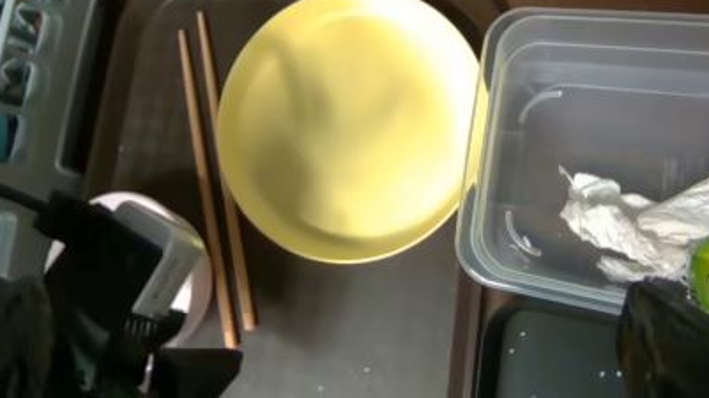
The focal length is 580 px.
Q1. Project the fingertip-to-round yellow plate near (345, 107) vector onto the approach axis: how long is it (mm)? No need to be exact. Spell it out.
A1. Two hundred ninety-seven millimetres.

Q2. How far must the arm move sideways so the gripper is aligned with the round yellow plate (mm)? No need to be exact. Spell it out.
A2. Eleven millimetres right.

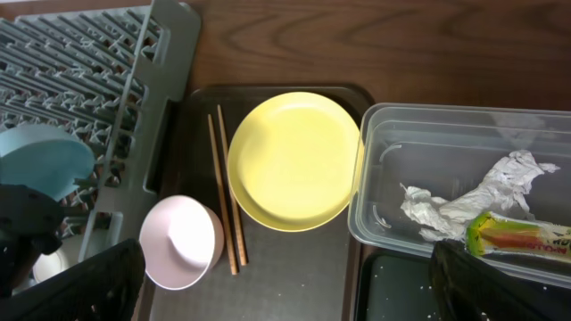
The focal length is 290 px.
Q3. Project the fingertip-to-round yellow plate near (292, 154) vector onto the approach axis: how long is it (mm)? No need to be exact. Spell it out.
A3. Two hundred ninety-five millimetres.

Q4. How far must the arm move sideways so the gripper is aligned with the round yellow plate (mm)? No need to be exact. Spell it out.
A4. Eleven millimetres right.

